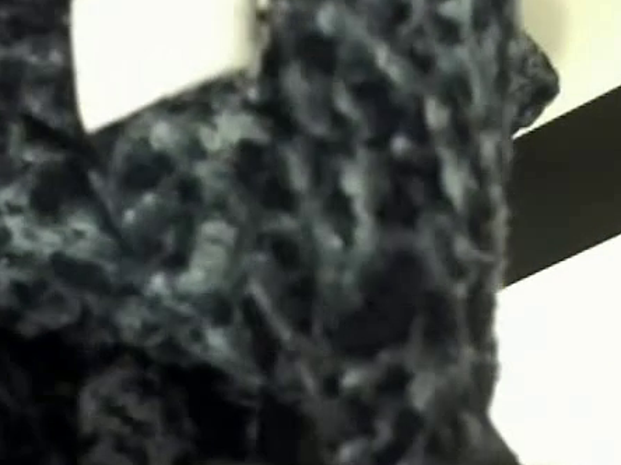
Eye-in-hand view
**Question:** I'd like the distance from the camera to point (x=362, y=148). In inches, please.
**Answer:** 5.5 inches.

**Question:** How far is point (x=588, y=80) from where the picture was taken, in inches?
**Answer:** 14.0 inches.

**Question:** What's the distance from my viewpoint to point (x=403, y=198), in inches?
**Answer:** 5.5 inches.

